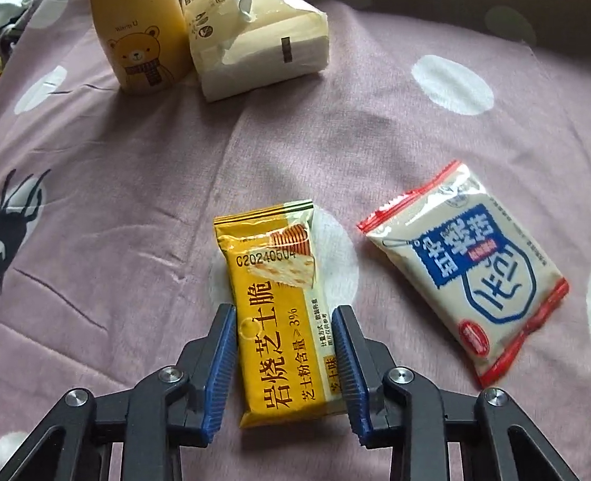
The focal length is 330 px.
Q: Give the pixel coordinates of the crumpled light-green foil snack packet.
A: Not in frame
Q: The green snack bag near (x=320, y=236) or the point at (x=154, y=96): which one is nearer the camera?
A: No green snack bag visible
Q: Who is nearer to the camera, the yellow snack packet or the point at (x=451, y=73)?
A: The yellow snack packet
Q: Depth ordering question: the point at (x=251, y=65) in front of the point at (x=186, y=475) relative to the camera? (yes/no)
A: No
Q: From this vantage point, how far off is the point at (x=193, y=18)? I need it in mm. A rough figure will do.
A: ~181mm
Q: pink spotted tablecloth visible? (yes/no)
A: Yes
